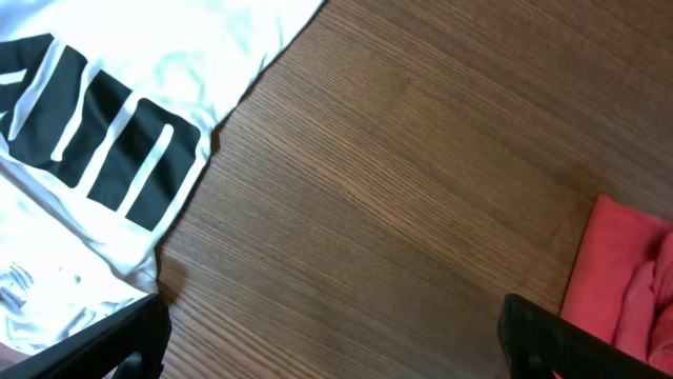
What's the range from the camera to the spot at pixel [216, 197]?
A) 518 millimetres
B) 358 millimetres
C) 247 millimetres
C
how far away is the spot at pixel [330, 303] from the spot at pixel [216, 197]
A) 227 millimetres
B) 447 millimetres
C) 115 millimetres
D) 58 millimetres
C
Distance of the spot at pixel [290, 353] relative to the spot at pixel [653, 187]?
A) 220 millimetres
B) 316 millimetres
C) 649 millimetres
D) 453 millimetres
B
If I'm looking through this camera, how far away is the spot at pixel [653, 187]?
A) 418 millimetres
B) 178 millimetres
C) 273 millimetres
C
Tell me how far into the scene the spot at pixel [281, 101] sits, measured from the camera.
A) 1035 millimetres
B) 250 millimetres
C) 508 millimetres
B
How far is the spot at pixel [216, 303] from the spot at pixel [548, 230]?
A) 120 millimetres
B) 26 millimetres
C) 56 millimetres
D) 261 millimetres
D
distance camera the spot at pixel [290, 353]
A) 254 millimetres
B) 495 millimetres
A
